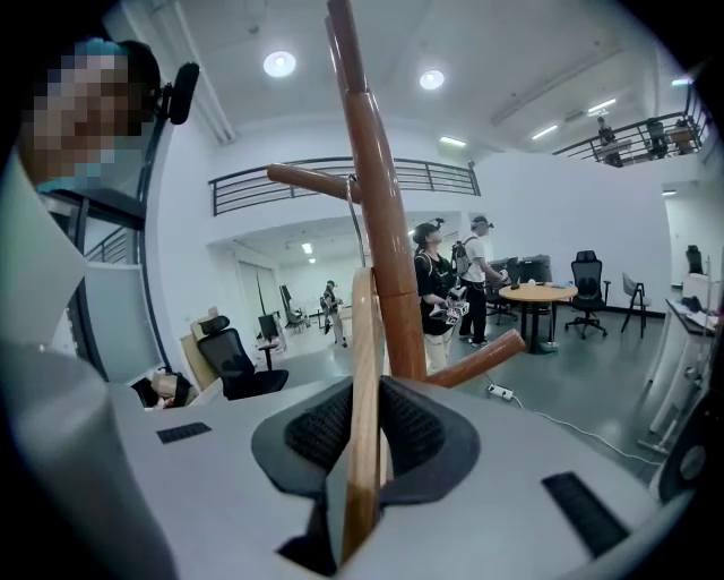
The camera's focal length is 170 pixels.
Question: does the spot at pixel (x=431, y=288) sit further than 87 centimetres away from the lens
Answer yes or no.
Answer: yes

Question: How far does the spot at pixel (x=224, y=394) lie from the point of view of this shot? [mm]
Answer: Roughly 1272 millimetres.

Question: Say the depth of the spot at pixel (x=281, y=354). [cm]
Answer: It's roughly 382.6 centimetres from the lens.

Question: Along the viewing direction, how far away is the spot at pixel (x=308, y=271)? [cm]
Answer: About 608.0 centimetres.

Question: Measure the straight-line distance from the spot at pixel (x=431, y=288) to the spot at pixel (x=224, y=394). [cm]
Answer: It comes to 221.7 centimetres.

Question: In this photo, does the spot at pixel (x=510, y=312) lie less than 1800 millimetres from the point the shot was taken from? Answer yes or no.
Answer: no

